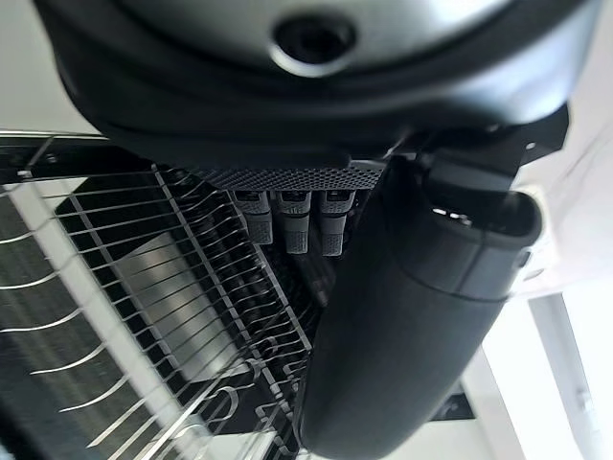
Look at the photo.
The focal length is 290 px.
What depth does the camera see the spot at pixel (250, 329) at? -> 0.503 meters.
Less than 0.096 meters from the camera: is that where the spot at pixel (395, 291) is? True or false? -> True.
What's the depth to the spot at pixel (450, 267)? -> 0.060 meters.
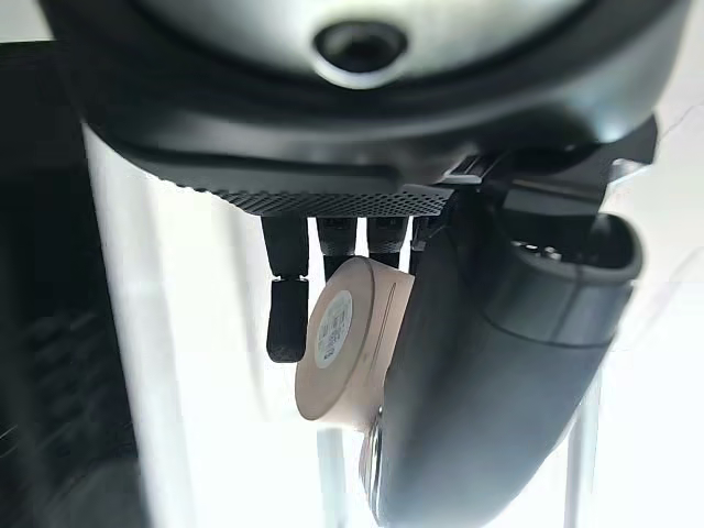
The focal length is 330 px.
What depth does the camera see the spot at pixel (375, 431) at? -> 0.108 meters.
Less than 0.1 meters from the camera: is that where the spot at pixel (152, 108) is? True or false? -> True.
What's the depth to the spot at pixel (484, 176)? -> 0.059 meters.
